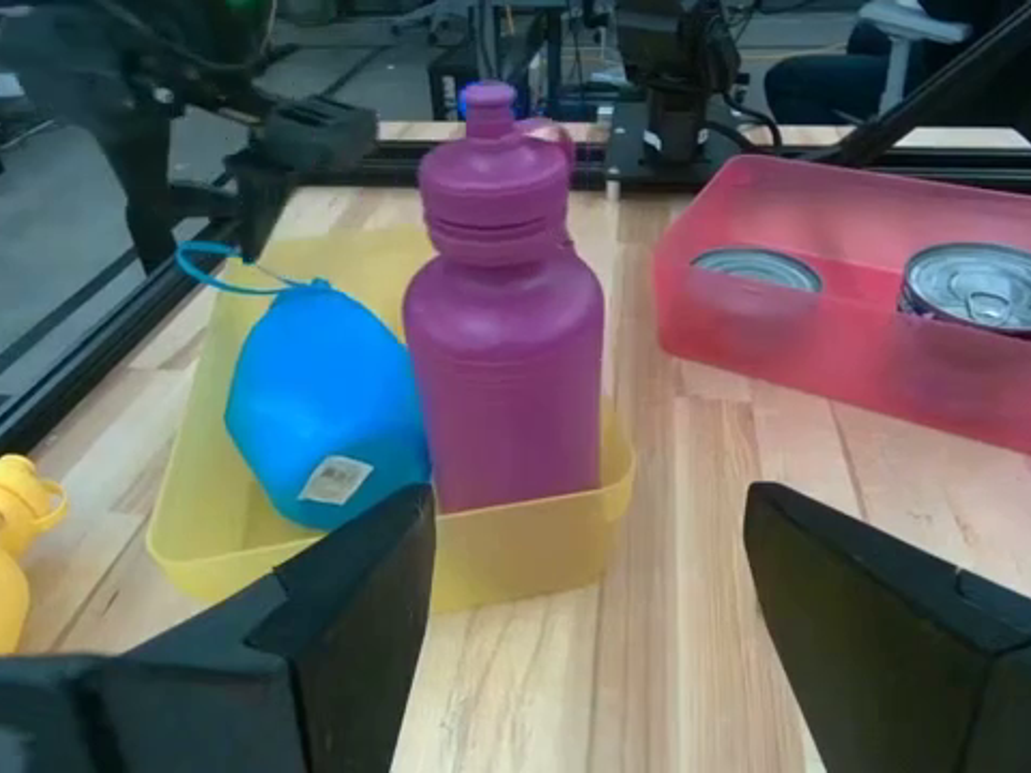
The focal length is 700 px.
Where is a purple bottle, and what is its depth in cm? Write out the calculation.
Pixel: (503, 297)
Endpoints: (466, 88), (534, 497)
Apparent size = √((534 − 466)² + (497 − 88)²) = 415 px
True size ≈ 15.4 cm
Distance from the camera = focal length × true size / apparent size = 700 × 15.4 / 415 = 26.0 cm
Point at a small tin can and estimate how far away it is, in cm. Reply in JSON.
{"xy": [991, 288], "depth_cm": 36.6}
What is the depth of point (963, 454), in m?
0.36
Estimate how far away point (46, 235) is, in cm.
261.6
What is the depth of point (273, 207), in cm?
37.1
